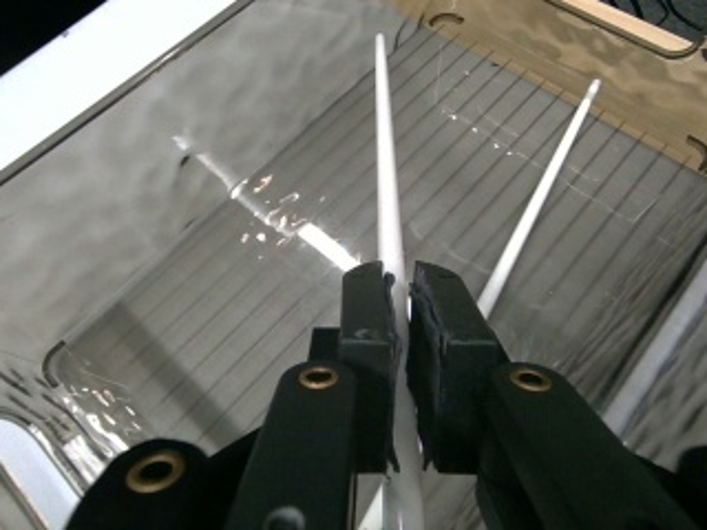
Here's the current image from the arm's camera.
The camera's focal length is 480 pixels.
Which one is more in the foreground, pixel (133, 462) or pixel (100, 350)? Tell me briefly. Should be pixel (133, 462).
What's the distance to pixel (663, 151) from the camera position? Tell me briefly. 8.2 in.
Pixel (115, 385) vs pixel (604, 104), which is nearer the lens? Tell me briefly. Should be pixel (115, 385).
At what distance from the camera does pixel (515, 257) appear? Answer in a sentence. It's about 7.5 in away.
